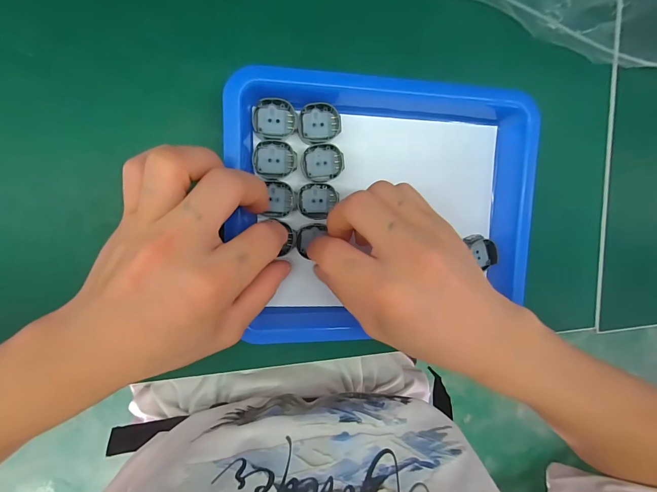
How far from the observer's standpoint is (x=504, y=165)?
0.255 metres

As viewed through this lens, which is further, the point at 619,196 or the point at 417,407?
the point at 619,196

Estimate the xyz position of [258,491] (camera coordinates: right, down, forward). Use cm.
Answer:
(-4.3, 15.0, 20.4)

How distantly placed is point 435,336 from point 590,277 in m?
0.226

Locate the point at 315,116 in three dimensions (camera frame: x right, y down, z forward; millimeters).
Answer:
(-9, -87, 224)

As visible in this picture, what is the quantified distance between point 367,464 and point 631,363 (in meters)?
1.572

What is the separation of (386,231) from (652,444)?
0.228 metres

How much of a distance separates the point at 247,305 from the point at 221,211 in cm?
5.7

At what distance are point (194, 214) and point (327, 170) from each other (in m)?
0.105

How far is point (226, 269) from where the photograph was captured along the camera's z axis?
156mm

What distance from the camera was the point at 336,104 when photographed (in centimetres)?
23.3

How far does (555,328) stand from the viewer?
32.4 cm

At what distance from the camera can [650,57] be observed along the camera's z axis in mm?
275

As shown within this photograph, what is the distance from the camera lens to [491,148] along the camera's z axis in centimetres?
25.9

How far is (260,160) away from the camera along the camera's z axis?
0.221 m

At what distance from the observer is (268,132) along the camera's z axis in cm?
21.9

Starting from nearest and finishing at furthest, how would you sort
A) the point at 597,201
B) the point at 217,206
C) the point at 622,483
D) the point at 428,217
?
the point at 217,206 → the point at 428,217 → the point at 622,483 → the point at 597,201

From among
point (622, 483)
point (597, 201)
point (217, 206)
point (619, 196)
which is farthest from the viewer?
point (619, 196)

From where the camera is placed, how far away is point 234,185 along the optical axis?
0.540 feet

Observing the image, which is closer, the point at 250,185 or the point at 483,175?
the point at 250,185

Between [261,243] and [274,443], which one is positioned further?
[274,443]

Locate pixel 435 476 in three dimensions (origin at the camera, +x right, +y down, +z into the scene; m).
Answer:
(0.075, 0.162, 0.234)

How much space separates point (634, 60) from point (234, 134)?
0.320m
